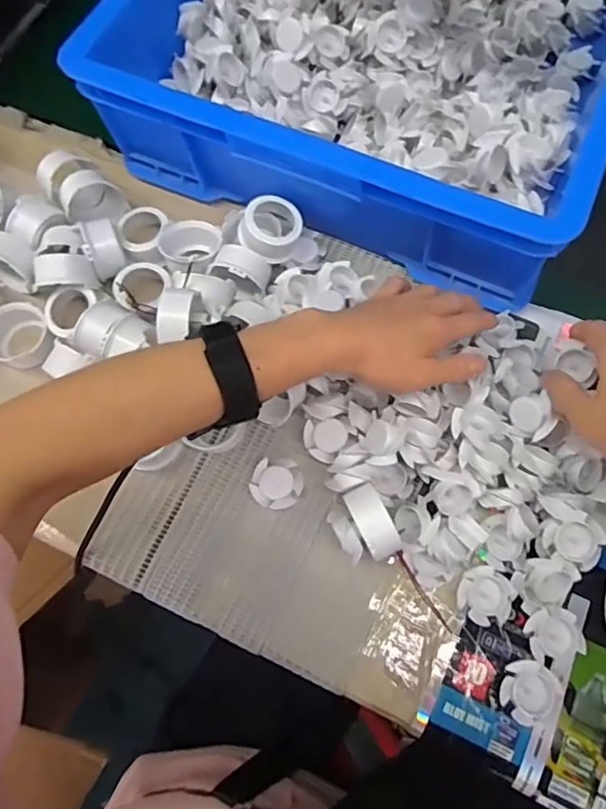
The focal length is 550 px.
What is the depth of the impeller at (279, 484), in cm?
43.4
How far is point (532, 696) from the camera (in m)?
0.38
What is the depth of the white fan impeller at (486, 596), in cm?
40.3
